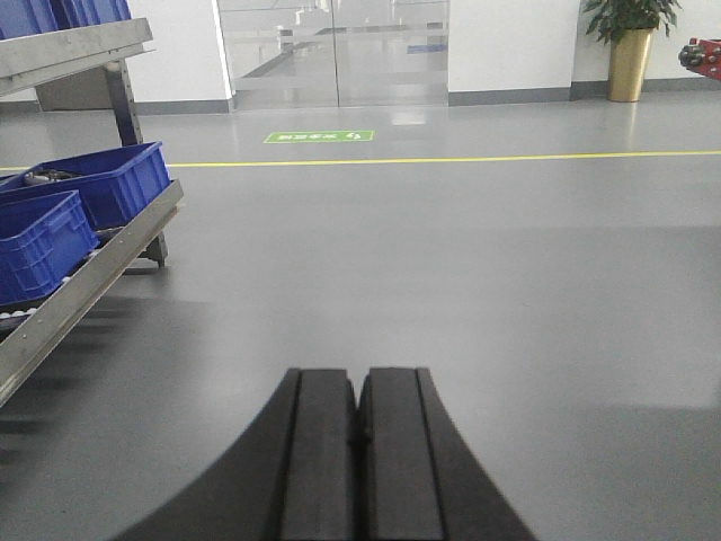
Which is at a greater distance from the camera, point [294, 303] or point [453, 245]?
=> point [453, 245]
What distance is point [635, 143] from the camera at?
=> 3.26 m
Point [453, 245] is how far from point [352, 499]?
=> 2.15 m
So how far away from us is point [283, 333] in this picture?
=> 1.72 m
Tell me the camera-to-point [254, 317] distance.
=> 1.81 m
